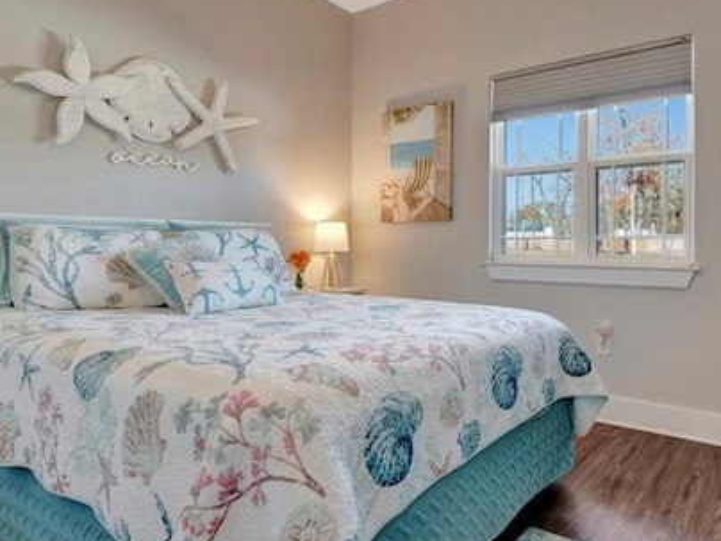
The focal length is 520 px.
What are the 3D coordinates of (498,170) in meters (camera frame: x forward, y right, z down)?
(3.25, 0.92, -0.66)

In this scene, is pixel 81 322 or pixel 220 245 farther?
pixel 220 245

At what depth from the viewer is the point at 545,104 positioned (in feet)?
9.67

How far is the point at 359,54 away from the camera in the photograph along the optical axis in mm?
3991

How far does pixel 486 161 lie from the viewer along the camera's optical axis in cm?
326

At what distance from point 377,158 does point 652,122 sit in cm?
196

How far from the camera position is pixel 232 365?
130cm

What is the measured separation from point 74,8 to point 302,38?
4.75 feet

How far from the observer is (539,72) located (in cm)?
296

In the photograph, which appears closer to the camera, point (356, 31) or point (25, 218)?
point (25, 218)

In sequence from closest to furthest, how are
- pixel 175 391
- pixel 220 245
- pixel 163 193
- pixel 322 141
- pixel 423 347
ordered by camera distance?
1. pixel 175 391
2. pixel 423 347
3. pixel 220 245
4. pixel 163 193
5. pixel 322 141

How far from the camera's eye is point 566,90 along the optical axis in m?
2.86

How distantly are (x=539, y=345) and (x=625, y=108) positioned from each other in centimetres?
171

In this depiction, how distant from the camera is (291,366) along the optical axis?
126 centimetres

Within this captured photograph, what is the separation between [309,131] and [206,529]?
311 cm

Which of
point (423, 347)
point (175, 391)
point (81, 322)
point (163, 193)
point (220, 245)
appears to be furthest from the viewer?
point (163, 193)

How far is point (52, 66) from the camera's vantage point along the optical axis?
2663mm

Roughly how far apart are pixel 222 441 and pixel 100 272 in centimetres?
156

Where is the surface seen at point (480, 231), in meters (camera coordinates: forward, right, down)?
(3.31, 0.80, -0.26)

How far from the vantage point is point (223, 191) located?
3.34 metres

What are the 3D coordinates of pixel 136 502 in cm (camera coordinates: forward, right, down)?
(123, -46, 49)

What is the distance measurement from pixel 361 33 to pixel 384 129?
83 centimetres

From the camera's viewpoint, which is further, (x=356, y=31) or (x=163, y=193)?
(x=356, y=31)
